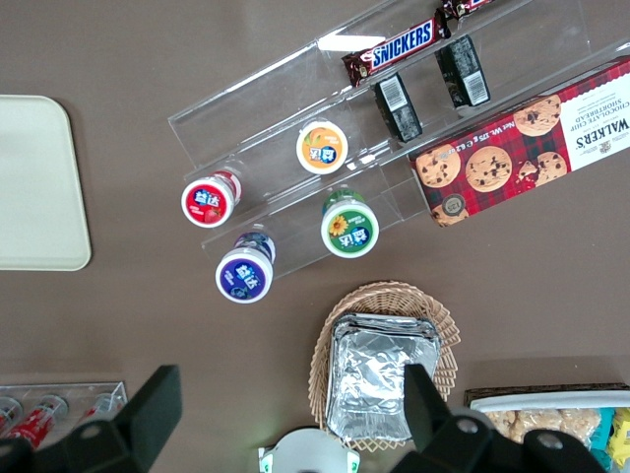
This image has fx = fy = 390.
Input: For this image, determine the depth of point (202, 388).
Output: 0.680 m
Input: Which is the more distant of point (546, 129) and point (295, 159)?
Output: point (295, 159)
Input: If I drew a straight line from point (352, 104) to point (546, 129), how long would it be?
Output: 0.247 m
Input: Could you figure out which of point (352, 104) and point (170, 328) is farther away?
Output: point (170, 328)
